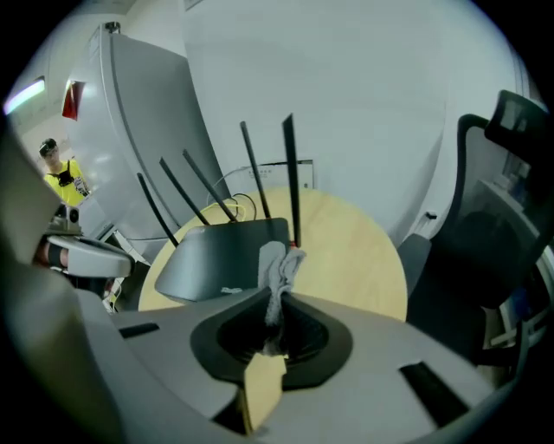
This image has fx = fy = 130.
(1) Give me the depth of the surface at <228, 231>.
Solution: 0.262 metres.
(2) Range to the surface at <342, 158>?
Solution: Somewhere near 0.411 metres.
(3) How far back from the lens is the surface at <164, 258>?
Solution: 0.292 metres, roughly.
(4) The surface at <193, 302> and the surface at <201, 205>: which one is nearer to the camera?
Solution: The surface at <193, 302>, it seems.
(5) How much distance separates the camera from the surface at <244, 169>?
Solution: The surface at <244, 169> sits about 0.528 metres away.
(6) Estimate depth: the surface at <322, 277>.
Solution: 0.201 metres from the camera.
